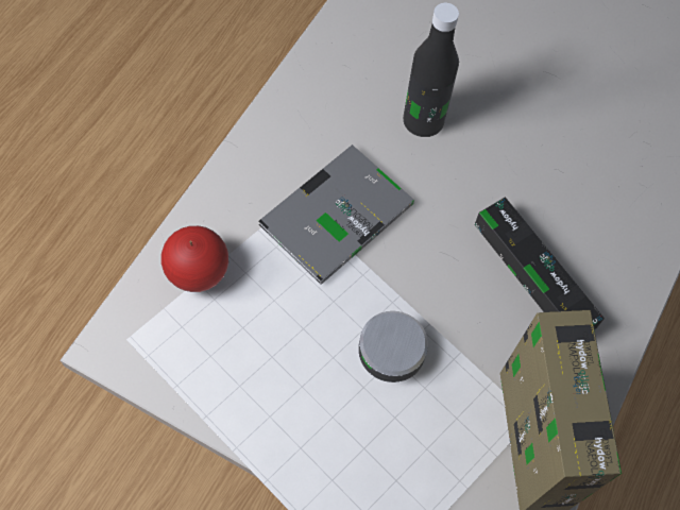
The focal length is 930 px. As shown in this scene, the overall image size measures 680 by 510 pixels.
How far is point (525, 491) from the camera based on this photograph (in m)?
1.061

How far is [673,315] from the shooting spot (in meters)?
1.975

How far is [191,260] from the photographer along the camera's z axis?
1134mm

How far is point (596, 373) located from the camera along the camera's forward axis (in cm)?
95.2

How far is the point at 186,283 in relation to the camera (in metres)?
1.145

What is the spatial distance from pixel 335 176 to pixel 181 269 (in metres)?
0.258

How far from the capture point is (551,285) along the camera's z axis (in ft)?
3.869

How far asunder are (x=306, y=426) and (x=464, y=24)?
26.07 inches

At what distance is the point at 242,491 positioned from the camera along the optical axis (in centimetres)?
178.4

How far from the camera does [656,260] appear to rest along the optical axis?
1242 mm

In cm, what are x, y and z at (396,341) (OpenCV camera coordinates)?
(7.0, 10.7, 114.0)

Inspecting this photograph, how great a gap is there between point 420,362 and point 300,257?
21.2cm

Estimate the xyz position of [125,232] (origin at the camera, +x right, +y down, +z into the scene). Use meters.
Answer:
(-0.460, -0.049, 2.010)

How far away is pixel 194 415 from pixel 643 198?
0.677 meters

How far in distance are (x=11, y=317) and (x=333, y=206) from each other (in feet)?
3.165

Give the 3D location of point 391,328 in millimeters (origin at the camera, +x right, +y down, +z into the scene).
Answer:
(64, 91, 1147)

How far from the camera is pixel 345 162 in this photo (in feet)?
4.181

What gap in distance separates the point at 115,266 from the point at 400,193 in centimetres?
91.5
